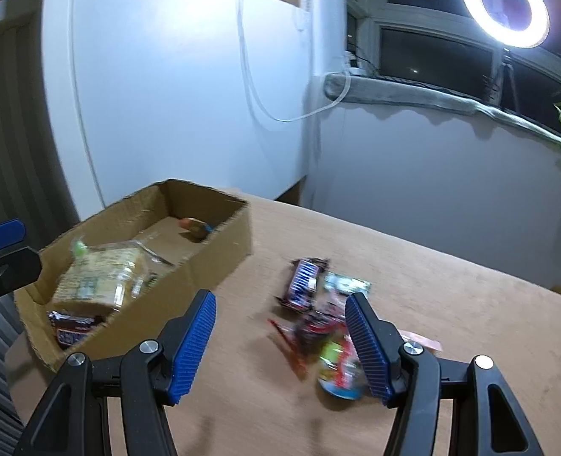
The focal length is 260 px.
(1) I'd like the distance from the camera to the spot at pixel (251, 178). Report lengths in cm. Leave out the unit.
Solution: 57.5
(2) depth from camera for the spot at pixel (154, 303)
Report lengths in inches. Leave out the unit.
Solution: 7.2
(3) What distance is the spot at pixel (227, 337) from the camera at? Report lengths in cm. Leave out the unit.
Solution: 21.1
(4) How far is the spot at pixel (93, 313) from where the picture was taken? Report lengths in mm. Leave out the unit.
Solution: 184
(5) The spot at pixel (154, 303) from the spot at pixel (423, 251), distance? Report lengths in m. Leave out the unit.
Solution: 0.310
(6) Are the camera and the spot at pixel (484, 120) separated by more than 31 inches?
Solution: No
